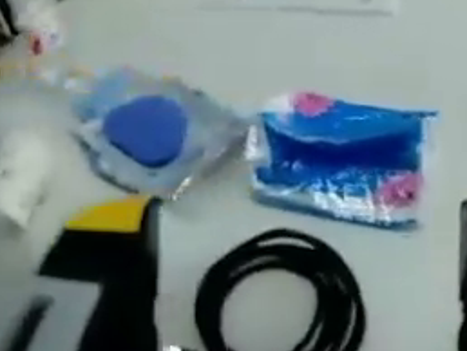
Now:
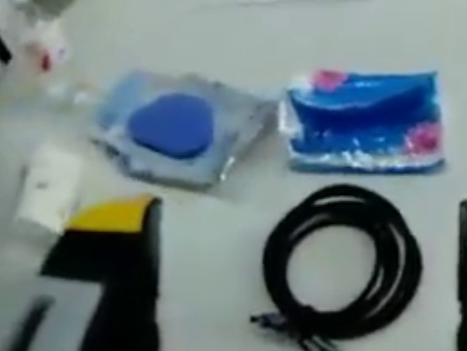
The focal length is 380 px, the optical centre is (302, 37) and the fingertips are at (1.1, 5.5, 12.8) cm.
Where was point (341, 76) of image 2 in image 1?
[326, 102]
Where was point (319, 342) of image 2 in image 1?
out of view
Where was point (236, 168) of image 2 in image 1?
[195, 187]
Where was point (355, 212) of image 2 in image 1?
[303, 258]
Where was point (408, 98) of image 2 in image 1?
[389, 141]
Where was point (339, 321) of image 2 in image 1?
out of view
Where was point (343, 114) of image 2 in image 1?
[315, 148]
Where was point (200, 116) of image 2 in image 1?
[173, 124]
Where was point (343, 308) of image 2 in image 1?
out of view
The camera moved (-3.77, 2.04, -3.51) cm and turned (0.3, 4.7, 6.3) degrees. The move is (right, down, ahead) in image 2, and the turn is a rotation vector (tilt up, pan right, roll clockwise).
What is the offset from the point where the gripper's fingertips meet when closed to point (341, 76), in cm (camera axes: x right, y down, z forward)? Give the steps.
Match in image 1: (326, 102)
Lens distortion: small
Without the rotation = (326, 102) rotated by (-0.3, -4.7, -6.3) degrees = (302, 103)
Shift in x = 302 - 341 = -39 px
Pixels from centre = 302 - 302 = 0 px
Depth = (focal length * move right - pixels from centre * move ahead) / shift = (380 * (-3.77) - 0 * (-3.51)) / (-39) = (-1432.6 - 0) / (-39) = -1432.6 / (-39) = 36.7 cm
Right of the camera = (x - centre x) * depth / focal length = (341 - 302) * 36.7 / 380 = 3.8 cm
Down from the camera = (y - centre y) * depth / focal length = (76 - 37) * 36.7 / 380 = 3.8 cm
From the fingertips = (right, down, depth) - fingertips = (3.8, 3.8, 36.7) - (1.1, 5.5, 12.8) = (2.7, -1.7, 23.9) cm
Would the fingertips close on that exact spot? no
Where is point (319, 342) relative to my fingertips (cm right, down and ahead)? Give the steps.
Match in image 1: out of view, so can't triangulate
Estimated depth ~ 17.0 cm
Right of the camera ~ 1.0 cm
Down from the camera ~ 18.0 cm
From the fingertips = (right, down, depth) - fingertips = (1.0, 18.0, 17.0) - (1.1, 5.5, 12.8) = (-0.1, 12.5, 4.2) cm
Would the fingertips close on that exact spot? no
